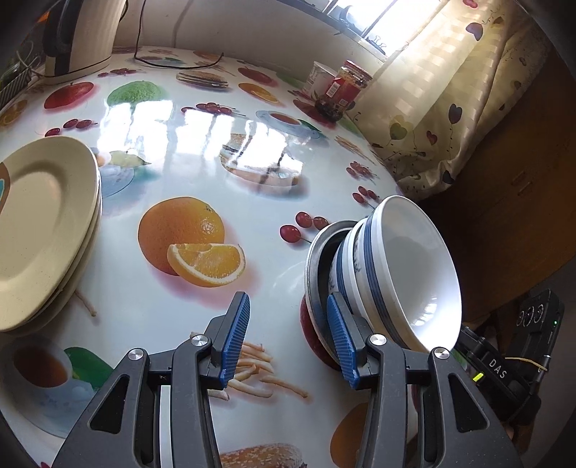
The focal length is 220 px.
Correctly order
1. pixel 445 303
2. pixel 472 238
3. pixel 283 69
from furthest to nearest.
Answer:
pixel 472 238
pixel 283 69
pixel 445 303

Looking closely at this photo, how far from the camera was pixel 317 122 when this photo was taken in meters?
0.37

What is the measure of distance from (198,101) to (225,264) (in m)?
0.23

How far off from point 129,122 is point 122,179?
8.8 cm

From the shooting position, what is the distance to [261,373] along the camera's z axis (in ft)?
0.41

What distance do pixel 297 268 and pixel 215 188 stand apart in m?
0.10

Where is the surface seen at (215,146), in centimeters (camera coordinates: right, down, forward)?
(-7.4, -9.8, 20.5)

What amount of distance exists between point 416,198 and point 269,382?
66.0 centimetres

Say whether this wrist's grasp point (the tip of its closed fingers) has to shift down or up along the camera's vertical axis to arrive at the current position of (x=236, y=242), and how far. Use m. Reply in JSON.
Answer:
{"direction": "up", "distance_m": 0.034}

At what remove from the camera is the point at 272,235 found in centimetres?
18.4

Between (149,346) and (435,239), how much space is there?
0.22 metres

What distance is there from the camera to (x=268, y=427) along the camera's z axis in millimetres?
104

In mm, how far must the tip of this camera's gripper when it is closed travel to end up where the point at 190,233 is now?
82

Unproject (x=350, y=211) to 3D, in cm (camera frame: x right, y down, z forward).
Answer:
(7.7, -3.6, 25.8)

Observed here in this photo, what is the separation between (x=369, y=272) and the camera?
3.82 inches

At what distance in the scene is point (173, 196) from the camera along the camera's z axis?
0.510 ft

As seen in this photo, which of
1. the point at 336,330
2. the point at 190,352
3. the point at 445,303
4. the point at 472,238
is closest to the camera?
the point at 190,352

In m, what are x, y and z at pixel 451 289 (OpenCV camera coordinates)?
(0.132, 0.038, 0.138)

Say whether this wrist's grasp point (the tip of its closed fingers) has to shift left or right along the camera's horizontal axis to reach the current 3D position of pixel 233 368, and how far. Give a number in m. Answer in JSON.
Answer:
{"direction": "left", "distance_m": 0.021}

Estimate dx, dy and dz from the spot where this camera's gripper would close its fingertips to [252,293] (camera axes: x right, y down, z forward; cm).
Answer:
(-2.3, 0.1, 2.0)

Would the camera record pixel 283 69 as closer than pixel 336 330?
No

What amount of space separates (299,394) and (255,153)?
0.23 metres

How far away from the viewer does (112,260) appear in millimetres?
110

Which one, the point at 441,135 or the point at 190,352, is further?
the point at 441,135

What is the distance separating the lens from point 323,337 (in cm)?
11.6

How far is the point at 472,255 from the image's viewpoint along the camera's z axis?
0.73m
